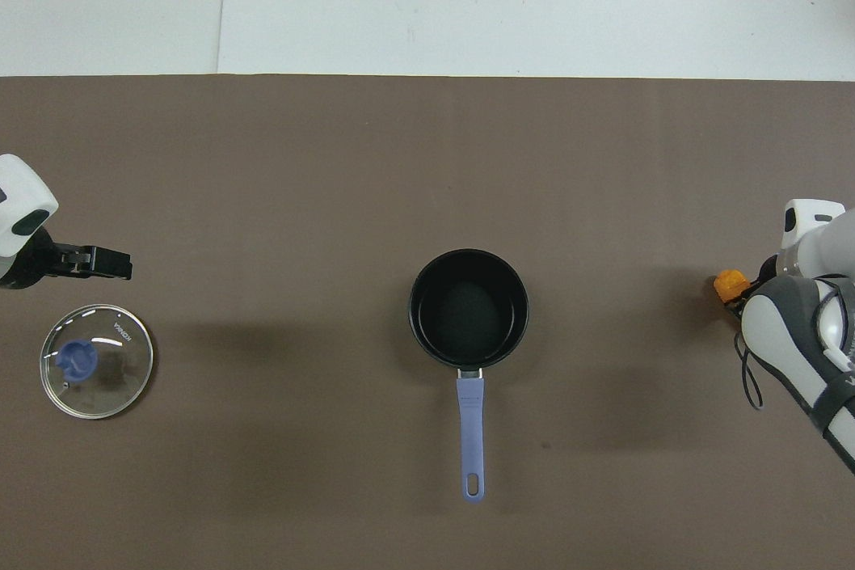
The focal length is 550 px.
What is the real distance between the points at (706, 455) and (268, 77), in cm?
93.1
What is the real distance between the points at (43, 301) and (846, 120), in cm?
133.5
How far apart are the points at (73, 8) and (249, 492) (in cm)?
86.9
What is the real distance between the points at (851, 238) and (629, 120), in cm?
44.4
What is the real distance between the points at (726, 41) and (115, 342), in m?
1.12
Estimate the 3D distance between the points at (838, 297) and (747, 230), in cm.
38.4
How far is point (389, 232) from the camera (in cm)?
89.3
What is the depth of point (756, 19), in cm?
96.1
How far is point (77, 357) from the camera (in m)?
0.81
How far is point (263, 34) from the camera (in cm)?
94.0
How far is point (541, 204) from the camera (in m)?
0.90
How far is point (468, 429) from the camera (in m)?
0.75
